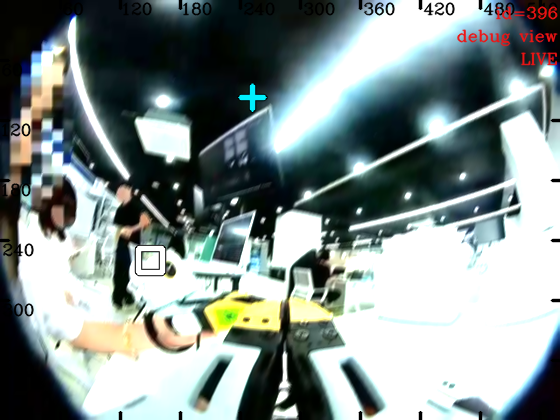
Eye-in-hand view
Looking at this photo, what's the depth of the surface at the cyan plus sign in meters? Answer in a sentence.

The range from the camera to the surface at the cyan plus sign is 2.06 m.

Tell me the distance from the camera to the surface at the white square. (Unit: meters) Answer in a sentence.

Along the camera's viewing axis, the surface at the white square is 0.19 m out.

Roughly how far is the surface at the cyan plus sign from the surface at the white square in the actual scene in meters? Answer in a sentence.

The straight-line distance between the surface at the cyan plus sign and the surface at the white square is 2.45 m.

